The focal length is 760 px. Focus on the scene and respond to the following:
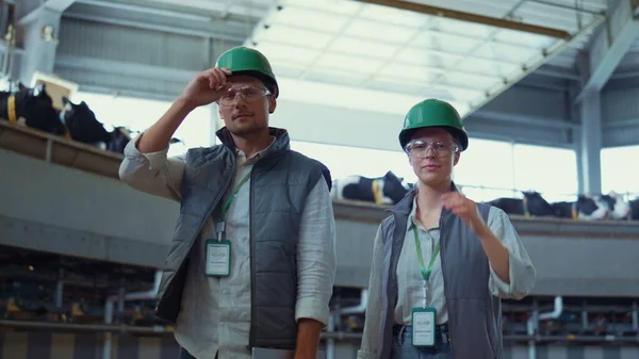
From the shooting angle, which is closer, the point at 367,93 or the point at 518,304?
the point at 518,304

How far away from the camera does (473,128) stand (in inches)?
755

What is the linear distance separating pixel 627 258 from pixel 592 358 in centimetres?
172

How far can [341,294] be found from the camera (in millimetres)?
10453

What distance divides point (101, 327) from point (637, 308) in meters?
8.63

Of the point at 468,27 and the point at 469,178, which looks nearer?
the point at 468,27

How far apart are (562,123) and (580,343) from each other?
9.44m

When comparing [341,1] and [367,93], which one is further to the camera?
[367,93]

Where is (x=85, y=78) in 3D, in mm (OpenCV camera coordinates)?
(-4745, -2054, 15516)

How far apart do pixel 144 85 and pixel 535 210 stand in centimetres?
846

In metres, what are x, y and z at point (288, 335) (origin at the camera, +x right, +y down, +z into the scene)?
(-0.09, 0.46, 2.27)

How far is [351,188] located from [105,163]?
4.40 metres

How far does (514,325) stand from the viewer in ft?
37.7

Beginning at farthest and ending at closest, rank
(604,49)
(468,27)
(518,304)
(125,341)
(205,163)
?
(604,49) → (468,27) → (518,304) → (125,341) → (205,163)

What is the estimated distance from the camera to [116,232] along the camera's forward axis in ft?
23.2

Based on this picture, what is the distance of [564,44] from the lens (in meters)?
14.3

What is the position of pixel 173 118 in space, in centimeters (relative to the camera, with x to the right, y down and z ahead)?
(-45, -19, 234)

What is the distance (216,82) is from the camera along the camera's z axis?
2.36 meters

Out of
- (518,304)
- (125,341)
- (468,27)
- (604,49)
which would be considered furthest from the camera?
(604,49)

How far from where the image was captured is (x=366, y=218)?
1027 cm

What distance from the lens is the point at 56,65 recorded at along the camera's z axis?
1513 cm

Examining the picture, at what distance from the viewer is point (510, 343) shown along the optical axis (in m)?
11.3

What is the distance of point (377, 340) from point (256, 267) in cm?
93
